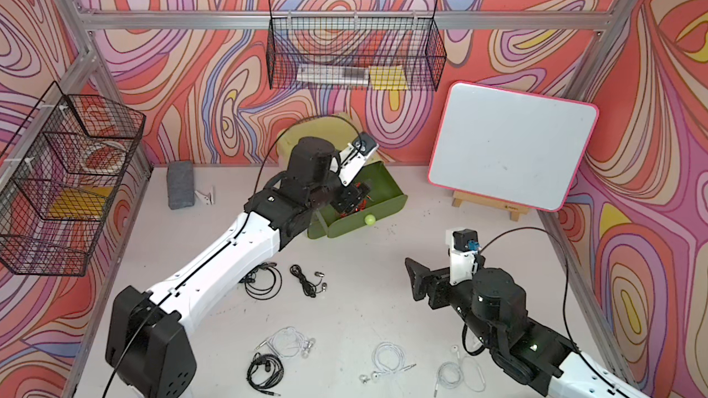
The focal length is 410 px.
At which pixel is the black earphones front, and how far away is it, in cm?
(265, 371), 84.4 cm
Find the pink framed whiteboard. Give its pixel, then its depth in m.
(518, 151), 1.010 m
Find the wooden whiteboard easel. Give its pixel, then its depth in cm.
(514, 210), 106.8 cm
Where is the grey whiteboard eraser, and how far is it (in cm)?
(179, 174), 116.6 cm
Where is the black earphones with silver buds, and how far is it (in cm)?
(310, 290), 95.3 cm
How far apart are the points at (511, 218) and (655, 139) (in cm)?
36.3
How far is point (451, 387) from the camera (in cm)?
83.1
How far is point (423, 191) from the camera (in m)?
1.151
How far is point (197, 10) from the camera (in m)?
0.906
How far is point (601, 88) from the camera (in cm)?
97.8
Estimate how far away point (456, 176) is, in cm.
106.4
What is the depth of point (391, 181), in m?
0.934
